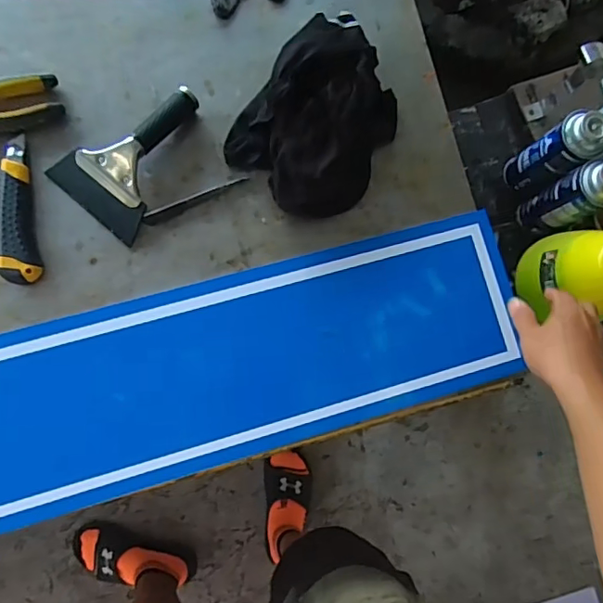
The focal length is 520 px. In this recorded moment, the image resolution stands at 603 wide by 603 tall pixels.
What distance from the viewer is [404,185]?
636 mm

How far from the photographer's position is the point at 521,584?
1.32 m

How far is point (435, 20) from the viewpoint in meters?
1.35

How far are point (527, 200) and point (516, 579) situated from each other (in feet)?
3.35

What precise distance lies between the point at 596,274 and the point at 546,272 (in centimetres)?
6.8

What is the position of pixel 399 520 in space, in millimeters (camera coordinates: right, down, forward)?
(248, 557, 1318)

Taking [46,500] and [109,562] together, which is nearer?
[46,500]

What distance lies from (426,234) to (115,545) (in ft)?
3.41

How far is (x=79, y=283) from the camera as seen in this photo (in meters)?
0.58

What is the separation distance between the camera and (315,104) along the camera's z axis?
0.56m

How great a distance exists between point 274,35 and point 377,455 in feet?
3.39

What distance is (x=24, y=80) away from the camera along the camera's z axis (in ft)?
1.90

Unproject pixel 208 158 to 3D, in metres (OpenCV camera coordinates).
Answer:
(-0.109, -0.168, 0.612)

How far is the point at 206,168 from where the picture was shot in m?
0.61

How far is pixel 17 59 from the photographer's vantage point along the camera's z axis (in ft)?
1.98

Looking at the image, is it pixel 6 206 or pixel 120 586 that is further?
pixel 120 586

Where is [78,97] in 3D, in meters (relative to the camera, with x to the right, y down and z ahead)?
(-0.257, -0.235, 0.604)

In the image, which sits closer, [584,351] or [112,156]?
[584,351]

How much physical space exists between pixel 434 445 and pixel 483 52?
1.03m

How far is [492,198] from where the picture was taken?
0.83m

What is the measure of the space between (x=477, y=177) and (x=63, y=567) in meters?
1.24

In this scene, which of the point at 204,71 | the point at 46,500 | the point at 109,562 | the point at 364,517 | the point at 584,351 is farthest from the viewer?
the point at 364,517

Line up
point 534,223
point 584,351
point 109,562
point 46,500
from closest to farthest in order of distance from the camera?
point 584,351 < point 46,500 < point 534,223 < point 109,562
